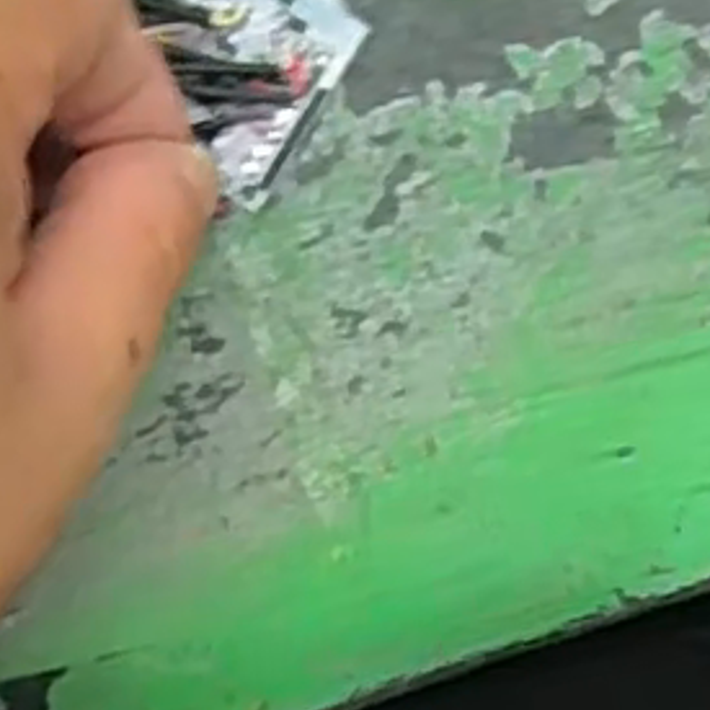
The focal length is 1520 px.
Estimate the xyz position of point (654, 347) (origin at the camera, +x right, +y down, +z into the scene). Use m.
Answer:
(0.045, -0.001, 0.234)

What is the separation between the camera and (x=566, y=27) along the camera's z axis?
0.744 ft

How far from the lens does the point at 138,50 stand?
195 mm

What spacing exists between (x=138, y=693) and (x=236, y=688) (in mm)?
15

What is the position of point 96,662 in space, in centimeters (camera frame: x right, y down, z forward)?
(-3.9, 4.7, 23.2)

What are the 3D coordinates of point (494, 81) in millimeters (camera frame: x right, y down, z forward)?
(21, -41, 227)

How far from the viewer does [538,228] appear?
0.230m

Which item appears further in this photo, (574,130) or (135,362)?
(574,130)

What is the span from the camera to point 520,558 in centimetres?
23.6

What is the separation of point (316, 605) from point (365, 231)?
0.058 meters

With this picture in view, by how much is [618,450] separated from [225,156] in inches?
2.95

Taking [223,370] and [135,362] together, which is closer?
[135,362]

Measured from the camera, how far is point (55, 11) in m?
0.165

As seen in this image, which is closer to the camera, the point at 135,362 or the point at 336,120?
the point at 135,362

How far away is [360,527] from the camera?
23.3 cm

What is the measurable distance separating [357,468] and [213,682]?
4.0cm

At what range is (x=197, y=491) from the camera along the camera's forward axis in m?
0.229

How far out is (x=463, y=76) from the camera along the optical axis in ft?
0.743

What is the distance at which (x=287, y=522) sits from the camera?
9.11 inches

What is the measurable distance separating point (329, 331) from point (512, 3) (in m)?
0.056

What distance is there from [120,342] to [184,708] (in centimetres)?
7.7
